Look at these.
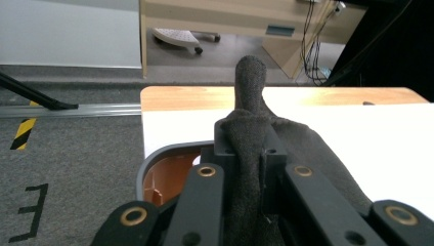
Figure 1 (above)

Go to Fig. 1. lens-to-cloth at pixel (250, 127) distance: 9.4cm
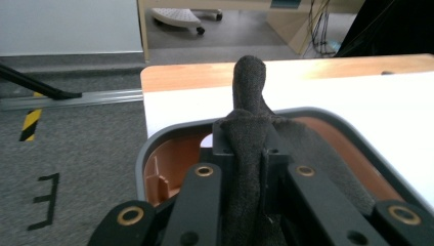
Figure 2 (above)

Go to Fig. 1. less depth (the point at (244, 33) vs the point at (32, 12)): the point at (32, 12)
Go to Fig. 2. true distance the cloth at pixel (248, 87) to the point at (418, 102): 47.5cm
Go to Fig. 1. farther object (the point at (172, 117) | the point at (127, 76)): the point at (127, 76)
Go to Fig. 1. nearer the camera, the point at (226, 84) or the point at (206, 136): the point at (206, 136)
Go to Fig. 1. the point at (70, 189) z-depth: 85.2cm
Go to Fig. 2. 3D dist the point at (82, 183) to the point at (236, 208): 95.2cm
